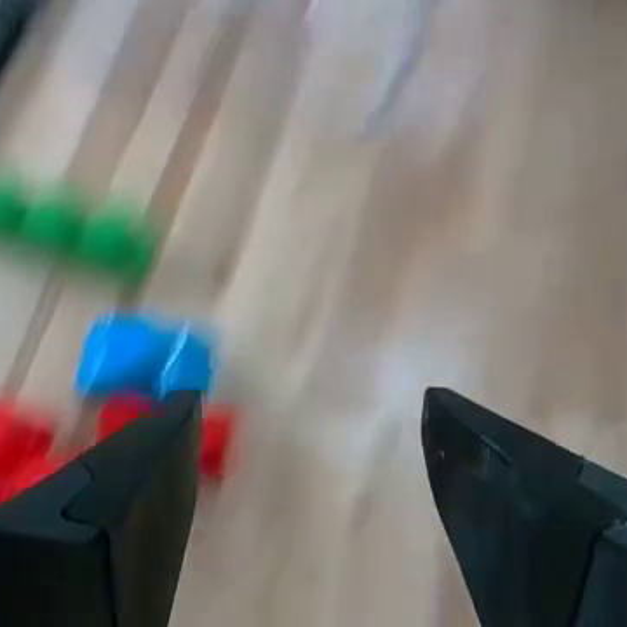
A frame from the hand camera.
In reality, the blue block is 0.037 m wide.
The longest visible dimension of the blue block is 0.060 m.
